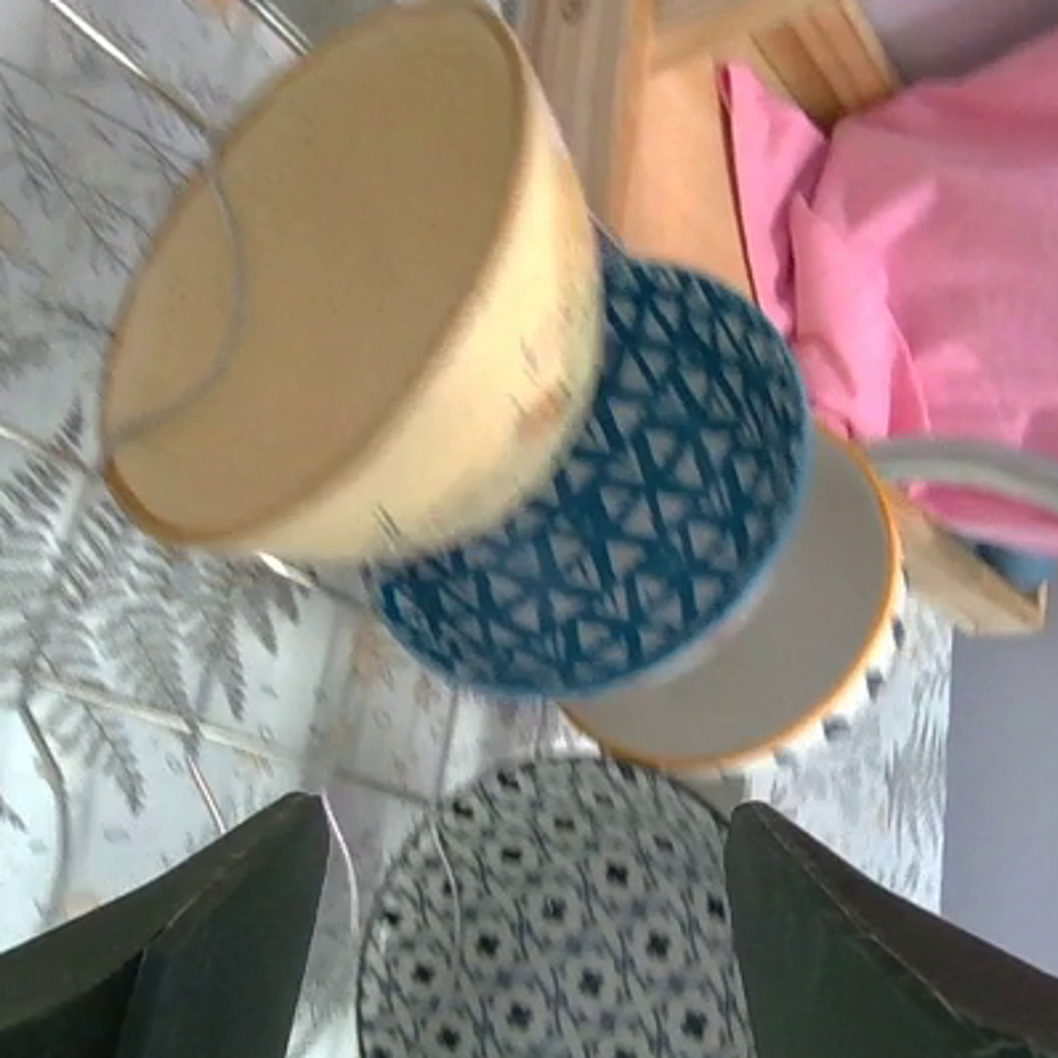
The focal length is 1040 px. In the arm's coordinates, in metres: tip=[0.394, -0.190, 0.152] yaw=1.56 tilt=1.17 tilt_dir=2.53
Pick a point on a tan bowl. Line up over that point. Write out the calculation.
Tan bowl: at (402, 386)
Where the gripper would land: (10, 704)
Error right in the picture: about -0.005 m, after correcting for the viewing angle (in raw pixels, the point is right of the landing spot)
Error up in the picture: about 0.055 m
Picture right, in the arm's axes = (cos(yaw), sin(yaw)) = (cos(1.56), sin(1.56)) = (0.011, 1.000)
Picture up, in the arm's axes = (-sin(yaw), cos(yaw)) = (-1.000, 0.011)
Move = error right * picture right + error up * picture up = -0.005 * (0.011, 1.000) + 0.055 * (-1.000, 0.011) = (-0.055, -0.004) m
Goal = tip + move = (0.394, -0.190) + (-0.055, -0.004) = (0.339, -0.194) m
Distance to move = sqrt((-0.055)^2 + (-0.004)^2) = 0.055 m
Lined up already (within 0.02 m)? 0.055 >= 0.02, so no
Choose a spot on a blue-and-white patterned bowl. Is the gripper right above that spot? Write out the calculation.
Blue-and-white patterned bowl: at (668, 511)
Where the gripper would land: (10, 704)
Error right in the picture: about 0.097 m
Error up in the picture: about 0.045 m
Picture right, in the arm's axes = (cos(yaw), sin(yaw)) = (cos(1.56), sin(1.56)) = (0.011, 1.000)
Picture up, in the arm's axes = (-sin(yaw), cos(yaw)) = (-1.000, 0.011)
Move = error right * picture right + error up * picture up = 0.097 * (0.011, 1.000) + 0.045 * (-1.000, 0.011) = (-0.044, 0.097) m
Goal = tip + move = (0.394, -0.190) + (-0.044, 0.097) = (0.350, -0.093) m
Distance to move = sqrt((-0.044)^2 + 0.097^2) = 0.107 m
Lined up (within 0.02 m)? 0.107 >= 0.02, so no
